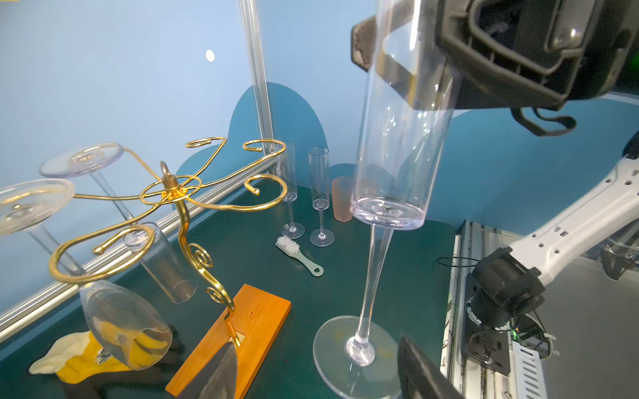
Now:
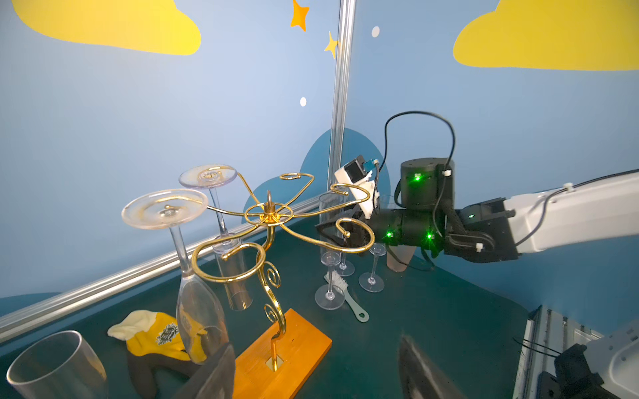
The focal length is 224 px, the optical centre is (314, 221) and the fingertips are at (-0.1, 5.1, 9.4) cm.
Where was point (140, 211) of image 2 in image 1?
out of view
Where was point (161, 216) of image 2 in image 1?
[7, 220]
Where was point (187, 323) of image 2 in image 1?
[113, 333]
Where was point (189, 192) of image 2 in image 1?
[44, 183]
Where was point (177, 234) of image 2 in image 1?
[44, 236]
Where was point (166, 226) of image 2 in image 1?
[14, 229]
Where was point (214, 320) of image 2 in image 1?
[145, 322]
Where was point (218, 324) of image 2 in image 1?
[153, 324]
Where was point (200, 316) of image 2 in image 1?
[125, 323]
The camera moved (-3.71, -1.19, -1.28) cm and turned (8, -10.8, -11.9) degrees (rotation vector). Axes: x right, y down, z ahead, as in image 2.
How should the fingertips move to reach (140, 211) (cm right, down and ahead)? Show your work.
Same point in image 1: out of view, so can't triangulate
Depth ≈ 20.1 cm
Right of the camera = (x - centre x) × depth / focal length = (140 - 314) × 20.1 / 224 = -15.6 cm
Down from the camera = (y - centre y) × depth / focal length = (211 - 221) × 20.1 / 224 = -0.9 cm
Offset = (right, down, depth) - fingertips = (-15.6, -0.9, 20.1) - (-0.1, 5.1, 9.4) = (-15.5, -6.0, 10.7) cm
Between the fingers? no
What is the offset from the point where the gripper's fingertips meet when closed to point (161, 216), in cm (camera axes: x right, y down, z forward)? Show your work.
Same point in image 1: (7, 220)
Lens distortion: small
Corrected for the turn = (7, 220) rotated by (-8, 10.8, 11.9) degrees = (108, 201)
Parallax in x = 108 - 161 = -53 px
Pixels from centre = 108 - 314 = -206 px
Depth = (focal length × move right - pixels from centre × move ahead) / parallax = (224 × (-3.71) - (-206) × (-1.28)) / (-53) = (-831.04 - 263.68) / (-53) = -1094.72 / (-53) = 20.7 cm
Right of the camera = (x - centre x) × depth / focal length = (161 - 314) × 20.7 / 224 = -14.1 cm
Down from the camera = (y - centre y) × depth / focal length = (216 - 221) × 20.7 / 224 = -0.5 cm
Offset = (right, down, depth) - fingertips = (-14.1, -0.5, 20.7) - (-0.1, 5.1, 9.4) = (-14.0, -5.6, 11.3) cm
Between the fingers? no
